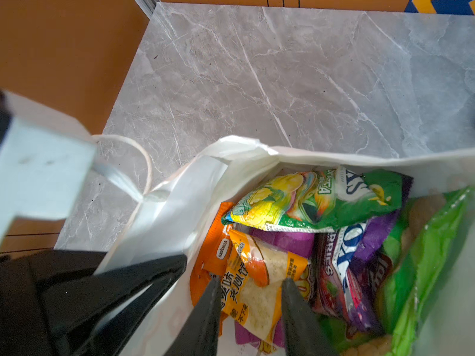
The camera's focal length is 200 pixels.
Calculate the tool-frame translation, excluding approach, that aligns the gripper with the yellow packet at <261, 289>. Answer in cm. 1.2 cm to the right / 8.9 cm down
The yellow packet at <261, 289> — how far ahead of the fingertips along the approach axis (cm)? roughly 6.2 cm
